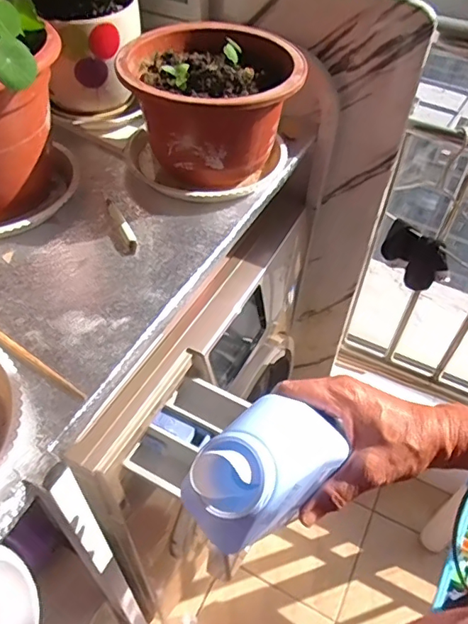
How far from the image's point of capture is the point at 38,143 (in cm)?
61.0

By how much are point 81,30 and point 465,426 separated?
670 mm

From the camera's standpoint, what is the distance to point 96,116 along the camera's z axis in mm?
769

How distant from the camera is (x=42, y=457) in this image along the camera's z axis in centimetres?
42.7

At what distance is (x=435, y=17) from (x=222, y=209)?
1.323ft

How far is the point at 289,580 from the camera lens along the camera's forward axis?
1.240 metres

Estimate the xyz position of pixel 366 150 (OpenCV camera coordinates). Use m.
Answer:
(0.228, -0.278, 0.856)

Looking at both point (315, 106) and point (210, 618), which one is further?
point (210, 618)

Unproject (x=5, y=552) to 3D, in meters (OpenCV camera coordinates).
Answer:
(-0.096, 0.100, 0.208)

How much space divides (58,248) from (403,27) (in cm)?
56.6

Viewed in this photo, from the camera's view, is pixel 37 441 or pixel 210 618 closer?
pixel 37 441

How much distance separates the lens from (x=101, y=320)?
0.540m

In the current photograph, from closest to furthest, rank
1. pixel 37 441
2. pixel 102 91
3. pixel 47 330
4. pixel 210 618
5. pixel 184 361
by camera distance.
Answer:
pixel 37 441 < pixel 47 330 < pixel 184 361 < pixel 102 91 < pixel 210 618

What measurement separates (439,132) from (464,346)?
0.803m

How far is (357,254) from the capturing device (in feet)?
3.377

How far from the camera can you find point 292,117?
2.691 ft

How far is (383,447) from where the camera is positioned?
13.92 inches

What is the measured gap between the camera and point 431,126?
82.9 centimetres

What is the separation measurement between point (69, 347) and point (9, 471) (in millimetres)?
141

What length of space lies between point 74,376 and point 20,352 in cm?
6.6

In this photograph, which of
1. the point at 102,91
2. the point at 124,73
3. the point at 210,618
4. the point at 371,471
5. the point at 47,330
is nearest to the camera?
the point at 371,471

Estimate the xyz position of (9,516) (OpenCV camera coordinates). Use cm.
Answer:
(-18.3, 16.7, 40.7)

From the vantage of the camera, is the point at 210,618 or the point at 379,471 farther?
the point at 210,618
